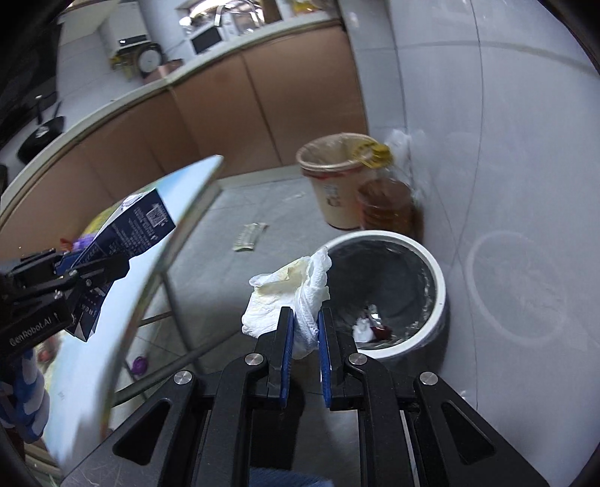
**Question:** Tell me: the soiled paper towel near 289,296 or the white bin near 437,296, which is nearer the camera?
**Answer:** The soiled paper towel

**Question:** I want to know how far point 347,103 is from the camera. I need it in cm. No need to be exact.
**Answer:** Approximately 81 cm

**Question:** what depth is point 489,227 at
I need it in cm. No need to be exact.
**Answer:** Approximately 19 cm

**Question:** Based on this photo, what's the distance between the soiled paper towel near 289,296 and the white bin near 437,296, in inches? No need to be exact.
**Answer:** Approximately 11 in

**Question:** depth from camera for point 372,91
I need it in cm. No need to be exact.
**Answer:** Approximately 61 cm

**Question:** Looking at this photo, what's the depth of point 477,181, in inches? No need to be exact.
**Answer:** Approximately 8 in

